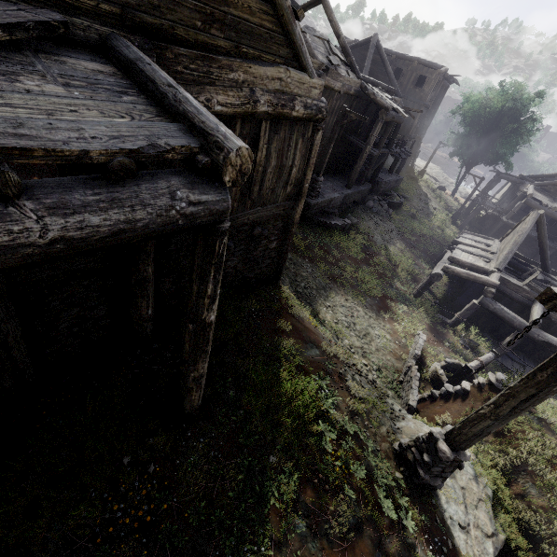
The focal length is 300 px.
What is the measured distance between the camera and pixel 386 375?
37.0ft

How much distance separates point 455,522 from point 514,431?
3.31 meters

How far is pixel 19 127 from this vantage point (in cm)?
194

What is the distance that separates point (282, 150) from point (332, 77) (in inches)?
467

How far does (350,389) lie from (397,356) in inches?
245

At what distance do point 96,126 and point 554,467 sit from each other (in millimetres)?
10563

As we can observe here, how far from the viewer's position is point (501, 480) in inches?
278

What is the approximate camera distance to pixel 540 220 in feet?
60.0

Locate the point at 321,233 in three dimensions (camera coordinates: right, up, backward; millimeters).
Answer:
(2462, 2568, -17158)

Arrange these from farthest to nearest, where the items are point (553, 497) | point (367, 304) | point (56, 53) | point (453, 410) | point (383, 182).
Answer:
point (383, 182)
point (367, 304)
point (453, 410)
point (553, 497)
point (56, 53)

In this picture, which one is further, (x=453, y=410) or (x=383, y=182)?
(x=383, y=182)

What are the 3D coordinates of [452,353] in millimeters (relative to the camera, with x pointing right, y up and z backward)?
(8007, -3426, -13859)

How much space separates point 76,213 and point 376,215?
75.6 ft

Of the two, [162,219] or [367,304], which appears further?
[367,304]

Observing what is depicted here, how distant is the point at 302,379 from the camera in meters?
6.66

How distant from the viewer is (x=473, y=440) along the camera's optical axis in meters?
5.16

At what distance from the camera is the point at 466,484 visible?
6.40 metres

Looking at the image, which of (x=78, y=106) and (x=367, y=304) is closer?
(x=78, y=106)

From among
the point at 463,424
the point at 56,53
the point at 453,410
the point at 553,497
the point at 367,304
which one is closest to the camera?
the point at 56,53

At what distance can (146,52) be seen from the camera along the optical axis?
371cm

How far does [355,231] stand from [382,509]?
50.4 ft

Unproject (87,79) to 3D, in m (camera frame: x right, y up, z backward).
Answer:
(-1.82, 1.89, -2.80)

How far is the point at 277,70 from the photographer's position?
5417 millimetres
